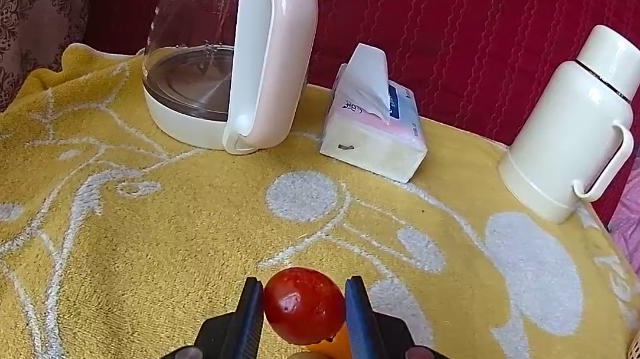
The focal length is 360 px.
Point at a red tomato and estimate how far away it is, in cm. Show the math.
Pixel: (305, 307)
Endpoints: (304, 267), (304, 344)
Apparent size = 344 − 267 = 77 px
True size ≈ 2.7 cm
Distance from the camera = focal length × true size / apparent size = 360 × 2.7 / 77 = 12.6 cm
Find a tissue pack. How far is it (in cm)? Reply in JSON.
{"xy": [371, 126], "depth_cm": 30.7}
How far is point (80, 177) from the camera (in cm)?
21.3
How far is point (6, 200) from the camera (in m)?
0.185
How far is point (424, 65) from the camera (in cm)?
79.3
